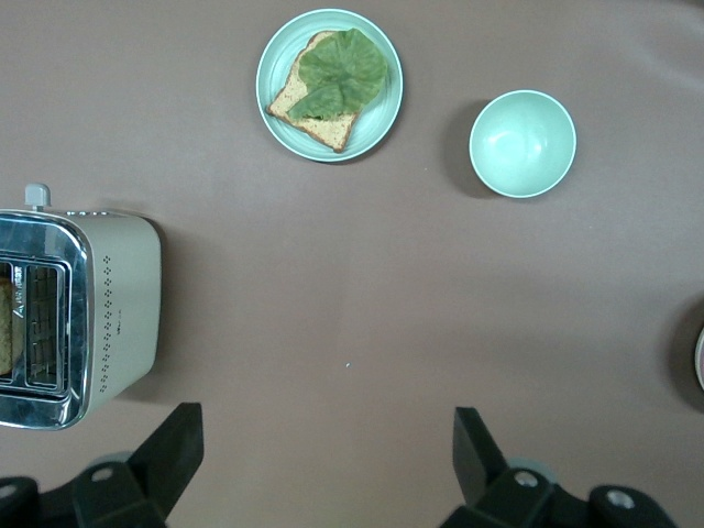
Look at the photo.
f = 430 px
For alignment with the toaster, the direction of travel is left.
The toaster lies ahead of the gripper tips, along the gripper axis, by 11.8 inches.
The gripper's vertical error to the toaster, expressed in its own frame, is 1.4 inches up.
